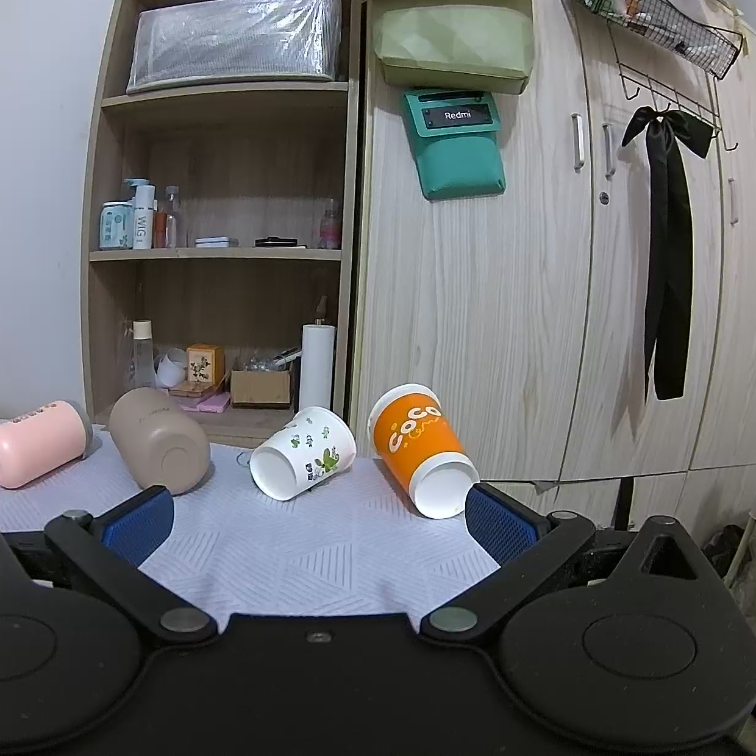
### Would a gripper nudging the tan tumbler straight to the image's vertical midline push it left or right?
Right.

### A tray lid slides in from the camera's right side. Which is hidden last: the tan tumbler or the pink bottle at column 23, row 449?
The pink bottle.

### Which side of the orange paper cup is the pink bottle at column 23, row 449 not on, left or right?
Right.

